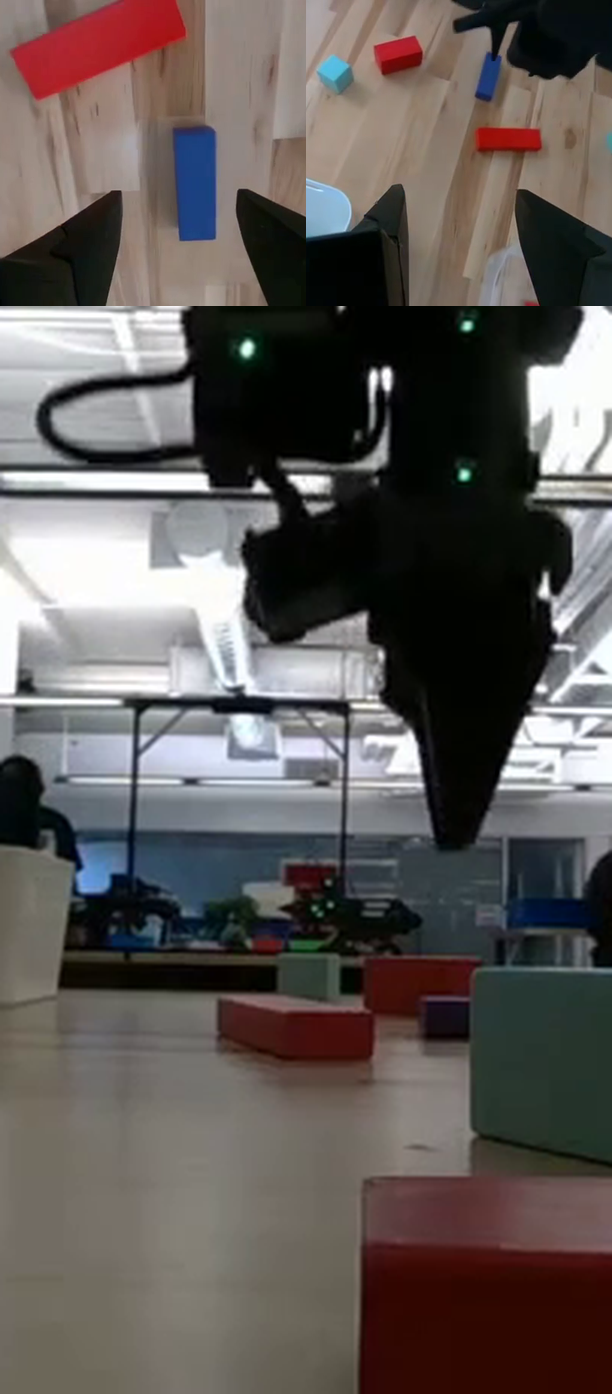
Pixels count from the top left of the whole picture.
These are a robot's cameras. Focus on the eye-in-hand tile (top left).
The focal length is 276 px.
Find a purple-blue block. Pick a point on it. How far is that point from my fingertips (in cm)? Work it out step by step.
Where the fingertips would meet: pixel (183, 200), depth ≈ 10.9 cm
Purple-blue block: pixel (194, 182), depth ≈ 17.2 cm
Ahead = object depth - fingertip depth = 17.2 - 10.9 = 6.3 cm
Right of the fingertips ≈ 1.3 cm
Down from the fingertips ≈ -0.1 cm
Straight-line distance = √(ahead² + right² + down²) = √(6.3² + 1.3² + (-0.1)²) = 6.4 cm
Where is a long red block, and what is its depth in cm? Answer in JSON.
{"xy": [99, 44], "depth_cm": 14.2}
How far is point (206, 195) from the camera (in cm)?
17.5
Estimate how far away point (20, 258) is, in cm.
5.8
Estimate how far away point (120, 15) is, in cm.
13.7
